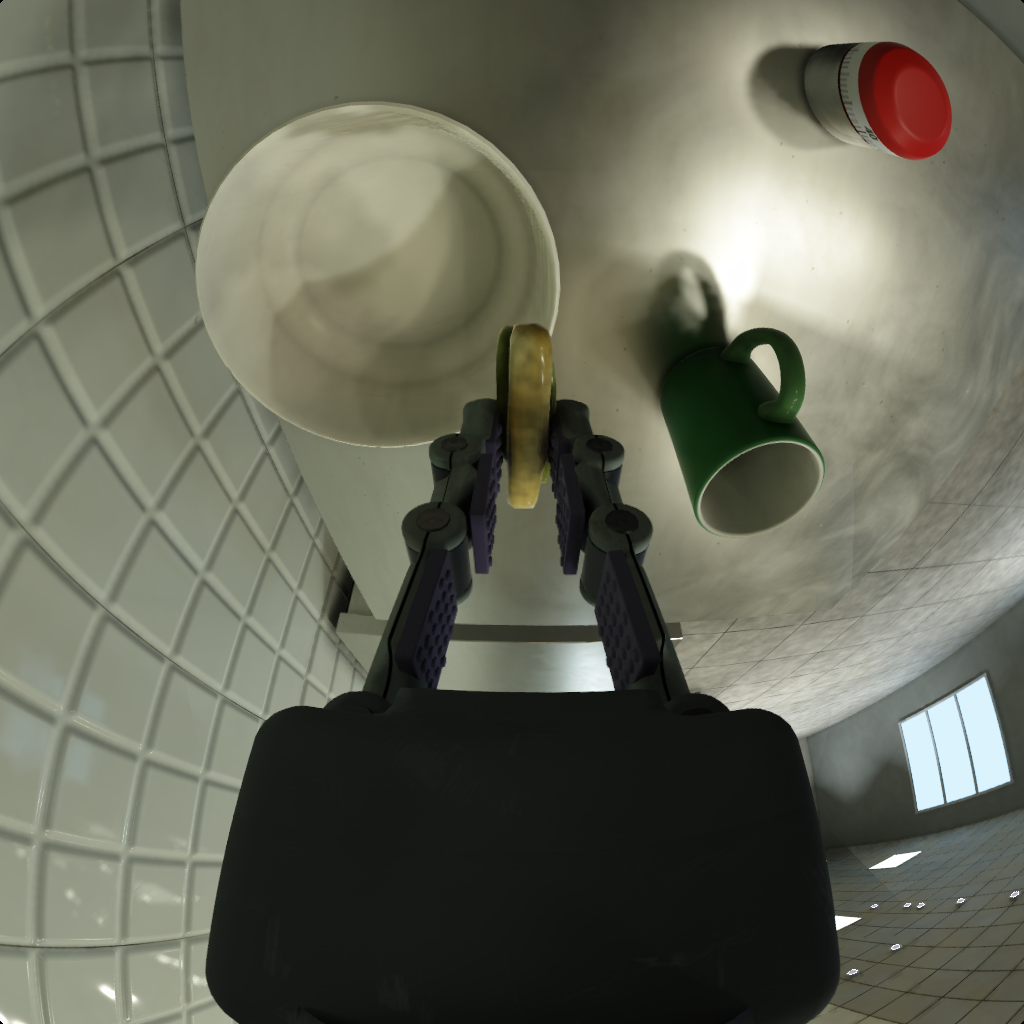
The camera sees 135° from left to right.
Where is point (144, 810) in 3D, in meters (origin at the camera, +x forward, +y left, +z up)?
(0.222, 0.328, -0.266)

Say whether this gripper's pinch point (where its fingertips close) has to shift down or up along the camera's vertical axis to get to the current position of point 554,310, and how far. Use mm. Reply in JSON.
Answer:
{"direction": "up", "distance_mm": 65}

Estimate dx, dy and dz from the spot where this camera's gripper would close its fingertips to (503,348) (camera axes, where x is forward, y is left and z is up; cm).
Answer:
(-1.9, 0.7, 2.9)

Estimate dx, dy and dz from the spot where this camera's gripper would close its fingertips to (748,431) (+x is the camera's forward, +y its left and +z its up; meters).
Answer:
(0.049, -0.110, 0.021)

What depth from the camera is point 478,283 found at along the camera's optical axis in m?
0.218

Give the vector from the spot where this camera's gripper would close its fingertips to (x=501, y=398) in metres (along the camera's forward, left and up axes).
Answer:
(-0.006, 0.008, 0.017)

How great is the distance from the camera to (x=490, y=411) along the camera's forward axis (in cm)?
13.7

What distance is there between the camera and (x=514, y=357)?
0.111 meters

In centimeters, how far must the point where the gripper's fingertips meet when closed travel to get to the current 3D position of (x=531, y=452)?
0.3

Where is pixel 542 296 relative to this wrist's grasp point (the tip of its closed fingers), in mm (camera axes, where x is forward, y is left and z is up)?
(40, -9, 78)

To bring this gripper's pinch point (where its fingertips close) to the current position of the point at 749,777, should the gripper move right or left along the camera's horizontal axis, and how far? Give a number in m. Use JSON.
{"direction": "right", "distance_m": 0.024}

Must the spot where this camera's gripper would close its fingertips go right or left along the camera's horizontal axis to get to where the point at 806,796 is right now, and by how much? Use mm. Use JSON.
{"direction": "right", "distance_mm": 32}

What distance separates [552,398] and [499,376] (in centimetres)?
1.8

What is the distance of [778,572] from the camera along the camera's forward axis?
44.5 centimetres

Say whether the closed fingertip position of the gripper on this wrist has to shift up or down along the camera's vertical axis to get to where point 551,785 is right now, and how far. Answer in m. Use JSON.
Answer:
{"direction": "down", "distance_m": 0.049}

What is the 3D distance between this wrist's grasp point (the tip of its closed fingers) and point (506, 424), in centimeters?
1.2

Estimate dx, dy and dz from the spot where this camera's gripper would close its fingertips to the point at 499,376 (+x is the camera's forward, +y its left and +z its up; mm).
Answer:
(-12, 8, 22)

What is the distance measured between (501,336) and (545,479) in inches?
2.35

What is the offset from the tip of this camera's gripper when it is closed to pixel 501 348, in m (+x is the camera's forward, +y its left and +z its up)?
(-0.019, 0.008, 0.029)
